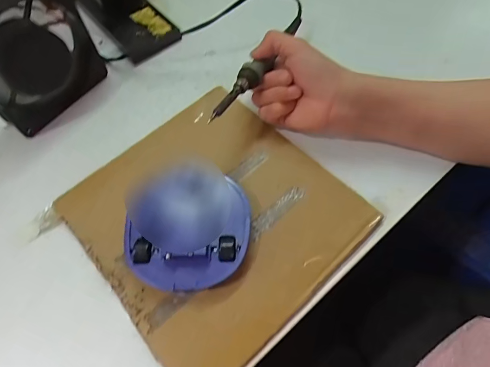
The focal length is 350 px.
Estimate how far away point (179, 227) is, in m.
0.300
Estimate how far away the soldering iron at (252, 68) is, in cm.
36.6
